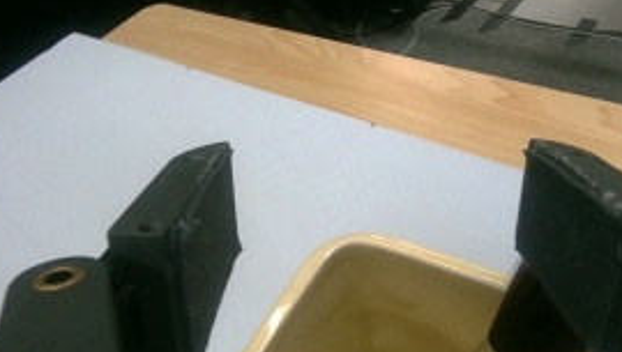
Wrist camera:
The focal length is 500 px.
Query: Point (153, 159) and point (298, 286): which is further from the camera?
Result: It would be point (153, 159).
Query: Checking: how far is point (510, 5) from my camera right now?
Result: Looks like 157.9 centimetres.
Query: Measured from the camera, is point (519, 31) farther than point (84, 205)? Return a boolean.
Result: true
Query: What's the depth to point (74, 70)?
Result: Looks like 51.1 centimetres.
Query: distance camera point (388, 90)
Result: It's 40.7 centimetres away.
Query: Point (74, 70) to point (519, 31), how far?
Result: Estimated: 133.8 centimetres.
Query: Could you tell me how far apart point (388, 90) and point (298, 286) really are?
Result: They're about 28.8 centimetres apart.
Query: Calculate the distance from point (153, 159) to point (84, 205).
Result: Straight line: 5.8 centimetres.
